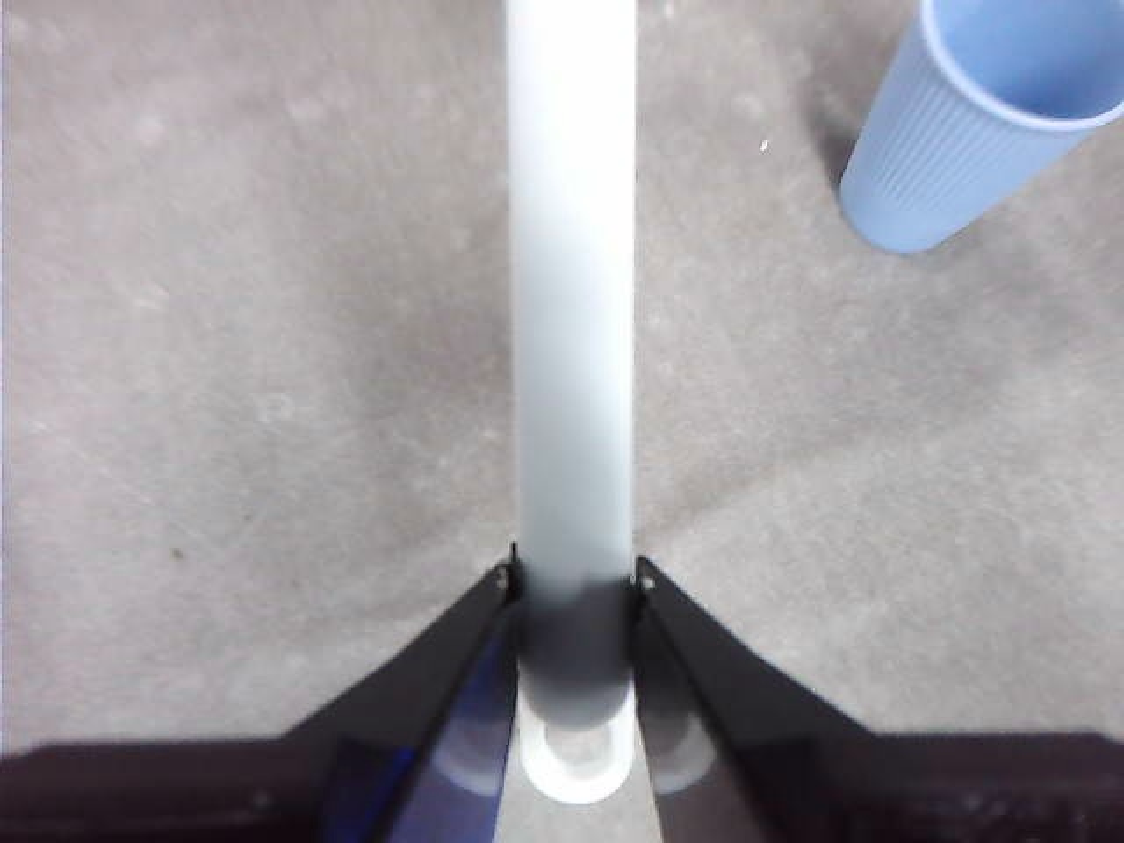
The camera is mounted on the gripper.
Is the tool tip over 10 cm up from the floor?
Yes
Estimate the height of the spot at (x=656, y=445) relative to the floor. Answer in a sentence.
It's 0.0 cm up.
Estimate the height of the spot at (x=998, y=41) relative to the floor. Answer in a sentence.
Its height is 7.5 cm.
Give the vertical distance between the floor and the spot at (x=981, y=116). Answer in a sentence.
It's 10.2 cm up.
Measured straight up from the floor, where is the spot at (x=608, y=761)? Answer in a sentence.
It's 18.3 cm up.
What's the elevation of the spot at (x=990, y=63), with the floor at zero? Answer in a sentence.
Its height is 6.5 cm.
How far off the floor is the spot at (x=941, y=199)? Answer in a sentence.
It's 5.1 cm up.
